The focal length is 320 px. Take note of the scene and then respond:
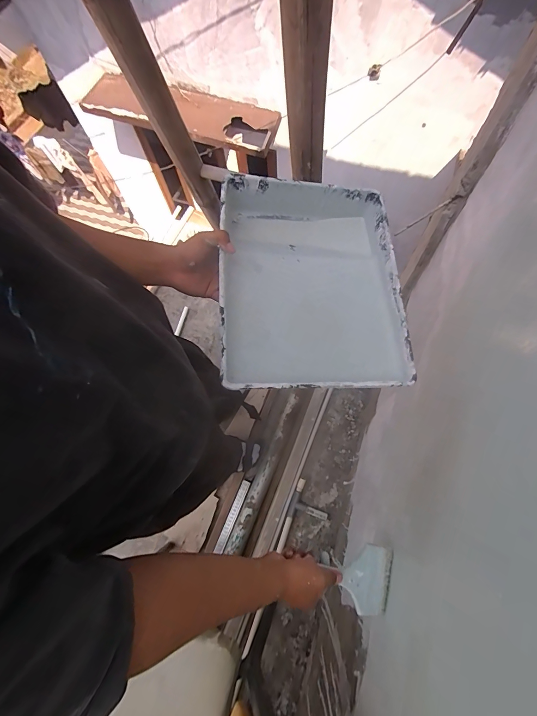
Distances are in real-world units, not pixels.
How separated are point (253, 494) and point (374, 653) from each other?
676 millimetres

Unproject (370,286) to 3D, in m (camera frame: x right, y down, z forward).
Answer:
(0.173, -0.123, 0.521)

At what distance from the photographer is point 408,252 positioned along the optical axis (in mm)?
1055

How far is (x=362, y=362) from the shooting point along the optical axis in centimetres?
46.5

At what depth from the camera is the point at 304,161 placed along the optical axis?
630 millimetres

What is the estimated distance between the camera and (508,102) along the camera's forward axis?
532 millimetres

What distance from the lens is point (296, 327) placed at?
49.3cm

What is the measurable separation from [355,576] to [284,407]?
2.706 ft

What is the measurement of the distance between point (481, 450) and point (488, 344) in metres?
0.260

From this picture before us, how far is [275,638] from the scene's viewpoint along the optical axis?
3.797ft

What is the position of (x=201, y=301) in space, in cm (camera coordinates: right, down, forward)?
(-32.7, -29.8, 164.9)

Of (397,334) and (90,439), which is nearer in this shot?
(90,439)

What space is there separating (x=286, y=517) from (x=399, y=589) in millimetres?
576

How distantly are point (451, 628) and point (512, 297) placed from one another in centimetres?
68.1

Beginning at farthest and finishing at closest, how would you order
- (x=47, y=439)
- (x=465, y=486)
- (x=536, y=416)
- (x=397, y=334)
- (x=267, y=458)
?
(x=267, y=458)
(x=465, y=486)
(x=536, y=416)
(x=397, y=334)
(x=47, y=439)

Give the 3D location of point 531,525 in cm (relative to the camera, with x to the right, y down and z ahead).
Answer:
(57.4, 35.8, 68.8)

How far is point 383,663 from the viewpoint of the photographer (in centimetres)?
63.2

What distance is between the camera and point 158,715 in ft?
2.392

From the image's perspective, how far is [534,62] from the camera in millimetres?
476

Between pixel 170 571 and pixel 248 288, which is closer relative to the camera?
pixel 170 571

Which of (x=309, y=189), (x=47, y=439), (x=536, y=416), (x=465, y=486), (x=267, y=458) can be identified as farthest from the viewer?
(x=267, y=458)

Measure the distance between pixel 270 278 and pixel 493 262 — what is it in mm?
480
